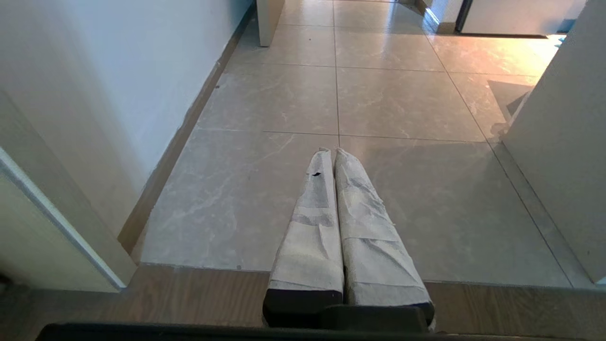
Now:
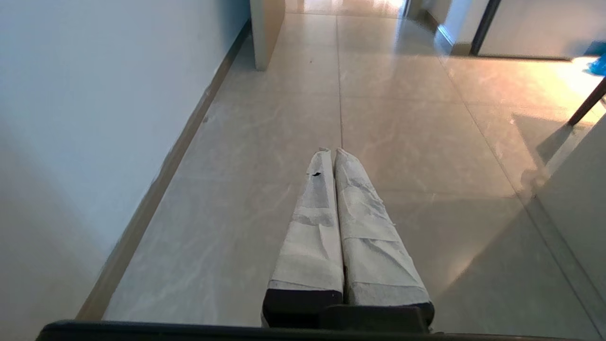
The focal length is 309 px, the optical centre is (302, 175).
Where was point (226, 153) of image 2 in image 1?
[237, 111]
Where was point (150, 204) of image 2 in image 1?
[176, 147]
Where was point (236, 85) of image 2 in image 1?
[243, 58]
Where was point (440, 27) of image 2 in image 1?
[428, 10]
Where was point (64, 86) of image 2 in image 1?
[121, 33]
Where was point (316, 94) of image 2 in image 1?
[314, 65]
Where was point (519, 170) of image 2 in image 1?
[490, 123]
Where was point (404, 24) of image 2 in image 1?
[396, 8]
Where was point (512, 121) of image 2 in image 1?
[488, 86]
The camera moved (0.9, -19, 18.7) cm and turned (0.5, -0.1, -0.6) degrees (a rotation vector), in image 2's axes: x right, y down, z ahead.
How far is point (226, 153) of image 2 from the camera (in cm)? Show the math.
Same point in image 1: (237, 111)
Lens distortion: small
Corrected for the turn = (237, 111) rotated by (-0.5, 0.1, 0.6) degrees = (238, 113)
Parallax in y = 113 - 153 = -40 px
Pixels from centre = 113 - 175 = -62 px
Depth = (focal length * move down - pixels from centre * move ahead) / parallax = (309 * (-19) - (-62) * 18.7) / (-40) = (-5871 - (-1159.4)) / (-40) = -4711.6 / (-40) = 117.8 cm
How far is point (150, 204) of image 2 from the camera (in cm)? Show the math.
Same point in image 1: (176, 147)
Lens distortion: small
Corrected for the turn = (176, 147) rotated by (-0.5, 0.1, 0.6) degrees = (177, 148)
Parallax in y = 148 - 204 = -56 px
Pixels from centre = 148 - 175 = -27 px
Depth = (focal length * move down - pixels from centre * move ahead) / parallax = (309 * (-19) - (-27) * 18.7) / (-56) = (-5871 - (-504.9)) / (-56) = -5366.1 / (-56) = 95.8 cm
